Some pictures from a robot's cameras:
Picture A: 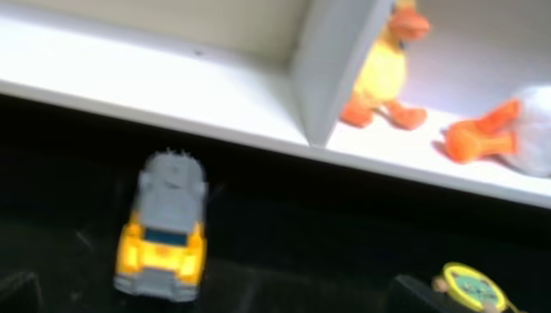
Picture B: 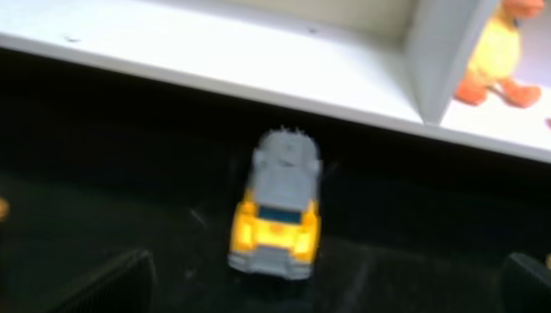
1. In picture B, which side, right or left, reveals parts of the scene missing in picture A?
Left.
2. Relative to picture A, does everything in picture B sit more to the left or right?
Right.
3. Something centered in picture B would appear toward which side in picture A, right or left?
Left.
